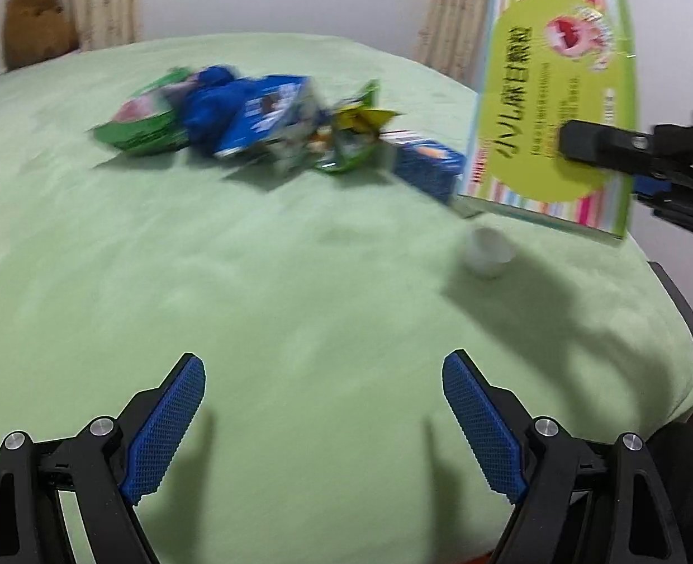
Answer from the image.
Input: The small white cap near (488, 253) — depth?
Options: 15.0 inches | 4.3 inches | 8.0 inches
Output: 8.0 inches
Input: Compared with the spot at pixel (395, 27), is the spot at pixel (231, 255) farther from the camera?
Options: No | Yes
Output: No
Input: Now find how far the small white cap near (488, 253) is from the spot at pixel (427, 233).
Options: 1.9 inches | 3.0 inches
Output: 1.9 inches
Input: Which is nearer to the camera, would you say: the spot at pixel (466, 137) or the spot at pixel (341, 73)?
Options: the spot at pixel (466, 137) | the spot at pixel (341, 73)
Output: the spot at pixel (466, 137)
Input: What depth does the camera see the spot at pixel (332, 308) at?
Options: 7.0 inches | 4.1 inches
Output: 7.0 inches
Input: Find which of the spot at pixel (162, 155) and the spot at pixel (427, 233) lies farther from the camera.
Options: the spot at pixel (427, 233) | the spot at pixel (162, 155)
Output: the spot at pixel (162, 155)
